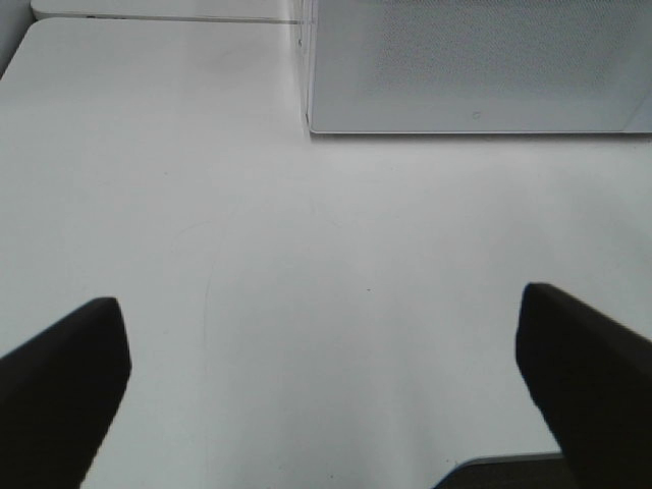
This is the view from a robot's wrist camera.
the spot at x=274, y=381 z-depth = 36.3cm
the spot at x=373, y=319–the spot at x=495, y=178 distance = 21.7cm
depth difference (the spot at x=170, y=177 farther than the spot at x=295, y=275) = 6.5cm
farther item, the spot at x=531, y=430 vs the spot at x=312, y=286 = the spot at x=312, y=286
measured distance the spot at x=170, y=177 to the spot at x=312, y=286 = 18.3cm
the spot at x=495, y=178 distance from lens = 51.8cm
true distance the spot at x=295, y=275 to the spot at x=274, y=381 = 9.3cm
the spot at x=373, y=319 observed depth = 40.2cm
